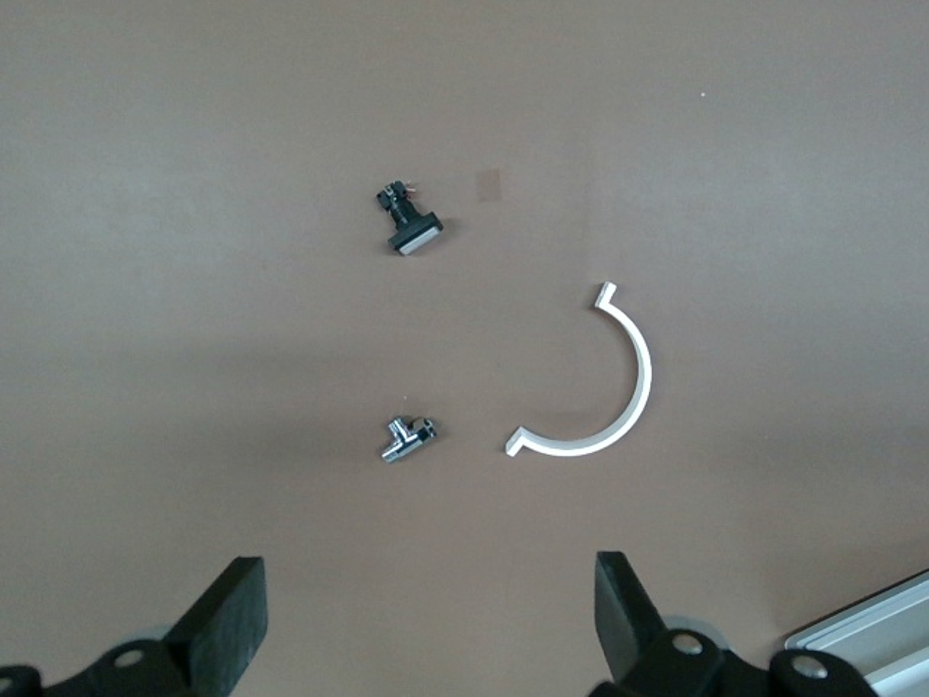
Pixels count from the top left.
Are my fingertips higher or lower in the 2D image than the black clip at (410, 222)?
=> lower
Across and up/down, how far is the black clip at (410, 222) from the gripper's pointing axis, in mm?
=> left by 45 millimetres; up by 152 millimetres
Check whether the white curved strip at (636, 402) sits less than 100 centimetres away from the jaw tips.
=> yes
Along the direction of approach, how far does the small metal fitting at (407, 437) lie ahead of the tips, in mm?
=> 390 millimetres
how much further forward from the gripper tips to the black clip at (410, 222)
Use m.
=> 0.371 metres
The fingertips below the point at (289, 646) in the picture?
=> no
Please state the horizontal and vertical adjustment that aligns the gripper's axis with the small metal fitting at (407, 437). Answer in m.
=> left by 0.052 metres; down by 0.054 metres
